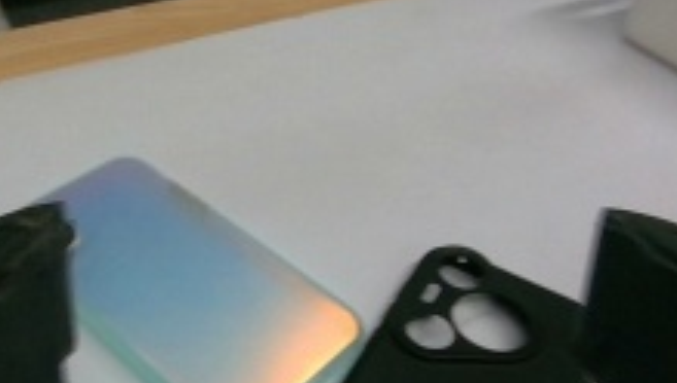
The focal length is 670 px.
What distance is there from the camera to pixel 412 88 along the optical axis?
404mm

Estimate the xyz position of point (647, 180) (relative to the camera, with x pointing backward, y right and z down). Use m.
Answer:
(-0.362, 0.157, -0.005)

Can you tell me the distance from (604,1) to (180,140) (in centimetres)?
35.8

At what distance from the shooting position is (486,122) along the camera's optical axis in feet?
1.266

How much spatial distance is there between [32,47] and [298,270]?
264 millimetres

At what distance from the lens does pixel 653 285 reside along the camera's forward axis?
0.088m

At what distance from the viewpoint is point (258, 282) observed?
0.272 meters

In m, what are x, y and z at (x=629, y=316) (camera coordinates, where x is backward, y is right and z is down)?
(-0.092, 0.038, 0.017)

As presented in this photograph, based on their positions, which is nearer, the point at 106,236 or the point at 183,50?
the point at 106,236

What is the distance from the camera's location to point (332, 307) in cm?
26.7

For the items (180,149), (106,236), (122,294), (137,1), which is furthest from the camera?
(137,1)

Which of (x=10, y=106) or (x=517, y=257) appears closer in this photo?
(x=517, y=257)

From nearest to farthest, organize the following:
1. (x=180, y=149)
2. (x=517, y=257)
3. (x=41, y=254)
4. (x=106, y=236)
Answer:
1. (x=41, y=254)
2. (x=106, y=236)
3. (x=517, y=257)
4. (x=180, y=149)

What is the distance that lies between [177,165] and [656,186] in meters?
0.241

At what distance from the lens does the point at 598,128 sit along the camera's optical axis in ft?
1.293

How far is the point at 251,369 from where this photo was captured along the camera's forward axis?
0.240 meters

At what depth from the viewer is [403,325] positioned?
0.252 meters

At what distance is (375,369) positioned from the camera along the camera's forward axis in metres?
0.236

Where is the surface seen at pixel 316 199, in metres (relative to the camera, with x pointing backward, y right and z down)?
(-0.317, -0.011, 0.004)

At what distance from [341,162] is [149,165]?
0.095 m

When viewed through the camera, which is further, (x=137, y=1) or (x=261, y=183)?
(x=137, y=1)

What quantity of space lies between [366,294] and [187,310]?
7.3 cm

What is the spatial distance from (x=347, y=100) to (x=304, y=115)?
3.1 centimetres
